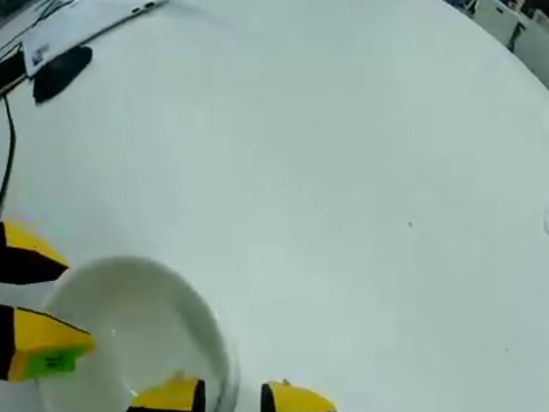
Prompt: What's the front-to-back distance from the surface at (392, 365) to the surface at (278, 119), relative to the camera (cm)? Roughly is fine. Don't use digits.
Response: nine centimetres

Prompt: Q: distance between the surface at (346, 34) and the surface at (347, 403) (cm)? Roughly is fine. Don't use digits.
Response: forty-one centimetres

Prompt: How much distance separates the camera from the saucer located at (139, 341) (cm)? Roughly is fine. Don't use digits.
Response: twelve centimetres

Prompt: i need the depth for the surface at (346, 34)
(Unit: cm) Roughly is fine. Don't use digits.
Response: thirty-three centimetres

Prompt: How much more depth does the surface at (275, 177) have than the surface at (347, 403) (cm)? Roughly is fine. Don't use digits.
Response: seven centimetres

